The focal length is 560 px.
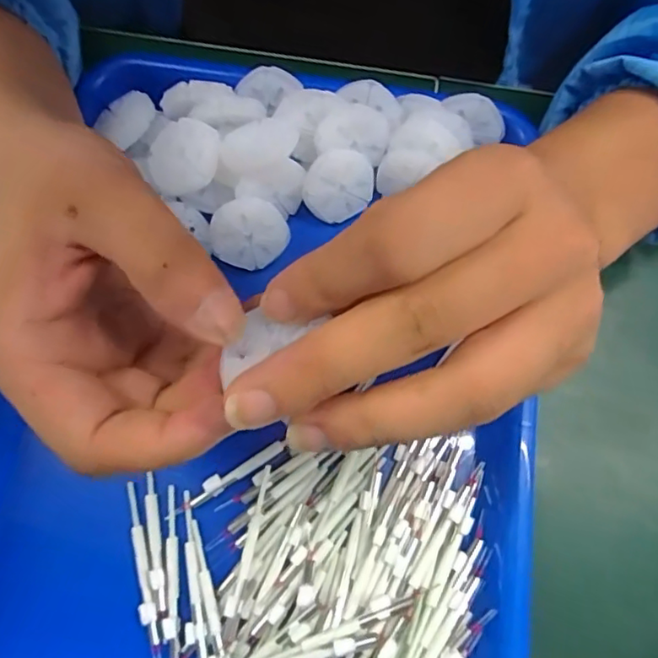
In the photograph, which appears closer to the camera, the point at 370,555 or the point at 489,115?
the point at 370,555

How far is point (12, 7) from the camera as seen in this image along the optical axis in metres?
0.251

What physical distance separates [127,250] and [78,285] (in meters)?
0.030

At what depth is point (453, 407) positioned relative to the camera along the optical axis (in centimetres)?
15.3

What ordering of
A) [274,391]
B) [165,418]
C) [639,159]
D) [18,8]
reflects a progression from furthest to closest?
[18,8], [639,159], [165,418], [274,391]

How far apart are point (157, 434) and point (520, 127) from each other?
0.758ft

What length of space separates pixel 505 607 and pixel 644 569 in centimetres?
8.0

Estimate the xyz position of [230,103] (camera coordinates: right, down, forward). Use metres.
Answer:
(-0.048, -0.111, 0.269)

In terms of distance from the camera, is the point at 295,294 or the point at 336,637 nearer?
the point at 295,294

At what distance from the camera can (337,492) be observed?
25.6cm

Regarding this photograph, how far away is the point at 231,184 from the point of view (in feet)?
0.888

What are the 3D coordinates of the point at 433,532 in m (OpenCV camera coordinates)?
(0.045, 0.087, 0.247)

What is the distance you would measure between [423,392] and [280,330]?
0.048m

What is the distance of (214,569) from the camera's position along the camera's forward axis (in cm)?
25.0

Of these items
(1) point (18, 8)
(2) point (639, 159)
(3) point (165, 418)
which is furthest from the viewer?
(1) point (18, 8)

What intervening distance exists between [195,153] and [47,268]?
0.117 m

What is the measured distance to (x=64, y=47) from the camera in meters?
0.276

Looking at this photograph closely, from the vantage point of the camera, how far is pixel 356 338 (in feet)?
0.493

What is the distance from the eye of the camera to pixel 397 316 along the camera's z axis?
0.490 feet

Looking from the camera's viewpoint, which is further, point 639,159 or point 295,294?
point 639,159

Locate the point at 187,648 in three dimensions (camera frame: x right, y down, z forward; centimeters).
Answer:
(-5.9, 13.3, 24.4)

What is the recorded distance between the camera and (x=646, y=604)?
0.261 metres

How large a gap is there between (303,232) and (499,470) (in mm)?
150
